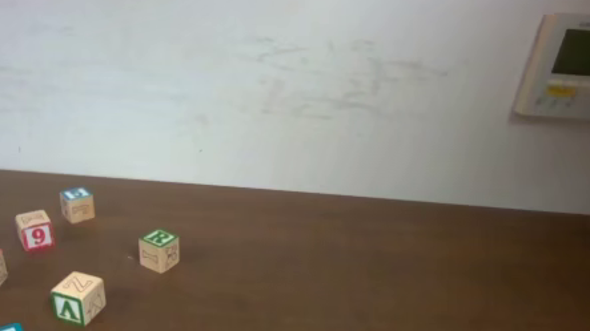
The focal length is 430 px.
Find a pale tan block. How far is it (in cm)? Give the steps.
Location: (159, 245)
Edge pixels: (139, 251), (180, 251)
Size in the image = 180 - 139 = 41 px
Actual size ≈ 4.1 cm
Depth = focal length × actual size / size in the image = 430 × 4.1 / 41 = 43.0 cm
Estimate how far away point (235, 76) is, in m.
0.567
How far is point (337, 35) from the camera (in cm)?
53.8
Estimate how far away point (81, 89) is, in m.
0.583
